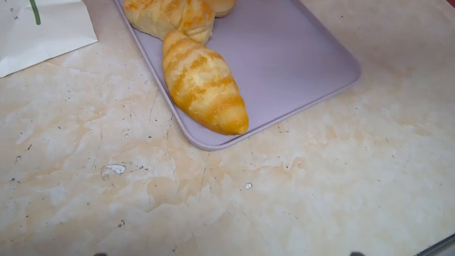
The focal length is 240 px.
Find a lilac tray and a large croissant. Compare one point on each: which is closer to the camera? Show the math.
Lilac tray: at (287, 59), depth ≈ 33.2 cm
Large croissant: at (201, 85), depth ≈ 23.7 cm
Comparison: 23.7 < 33.2
Answer: large croissant
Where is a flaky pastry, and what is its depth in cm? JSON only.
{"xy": [164, 10], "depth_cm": 27.9}
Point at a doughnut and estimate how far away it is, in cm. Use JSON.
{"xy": [222, 1], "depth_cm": 33.3}
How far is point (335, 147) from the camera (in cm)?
28.0
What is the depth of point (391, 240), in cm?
23.7
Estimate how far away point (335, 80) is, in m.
0.329
